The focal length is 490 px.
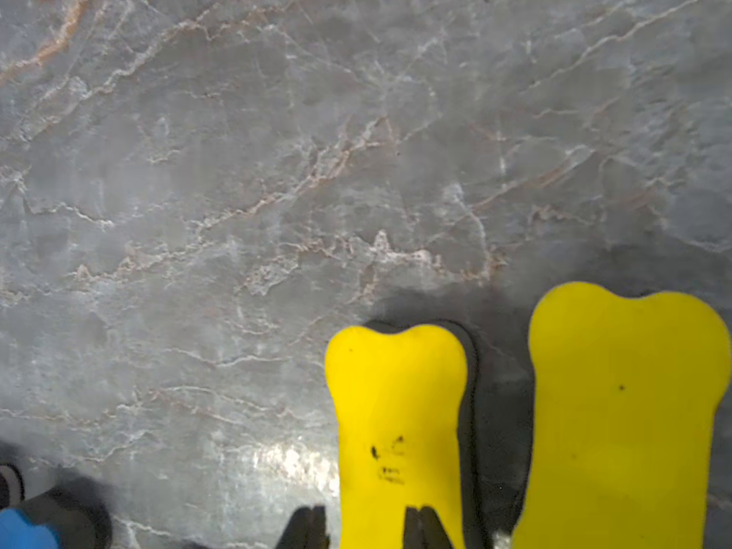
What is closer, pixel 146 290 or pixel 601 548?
pixel 601 548

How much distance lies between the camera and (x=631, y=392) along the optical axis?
0.109 m

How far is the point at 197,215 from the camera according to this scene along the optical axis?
0.172 meters

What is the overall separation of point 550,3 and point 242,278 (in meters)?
0.121

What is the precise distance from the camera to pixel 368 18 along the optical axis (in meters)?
0.150

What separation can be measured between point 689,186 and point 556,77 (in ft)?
0.139

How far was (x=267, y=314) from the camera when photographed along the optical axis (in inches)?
6.36

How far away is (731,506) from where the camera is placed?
0.391ft

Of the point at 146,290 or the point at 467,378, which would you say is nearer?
the point at 467,378

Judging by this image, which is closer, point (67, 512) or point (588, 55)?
point (588, 55)

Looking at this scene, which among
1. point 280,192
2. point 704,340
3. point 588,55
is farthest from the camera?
point 280,192

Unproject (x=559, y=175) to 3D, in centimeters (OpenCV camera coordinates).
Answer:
(5.2, -2.5, 13.1)

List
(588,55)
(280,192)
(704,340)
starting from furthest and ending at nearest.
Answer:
(280,192) > (588,55) > (704,340)

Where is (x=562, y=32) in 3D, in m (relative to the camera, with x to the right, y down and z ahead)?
(0.053, -0.061, 0.131)

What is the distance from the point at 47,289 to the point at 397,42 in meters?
0.166

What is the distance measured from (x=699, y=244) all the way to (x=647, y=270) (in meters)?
0.013

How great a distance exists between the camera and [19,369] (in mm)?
204

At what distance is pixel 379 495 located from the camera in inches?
4.97

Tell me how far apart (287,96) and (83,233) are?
101mm

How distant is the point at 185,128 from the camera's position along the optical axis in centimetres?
17.5

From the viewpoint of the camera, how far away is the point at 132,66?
0.184 meters

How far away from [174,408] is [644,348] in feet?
0.490

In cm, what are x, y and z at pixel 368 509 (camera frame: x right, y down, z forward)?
(0.1, 5.7, 12.7)
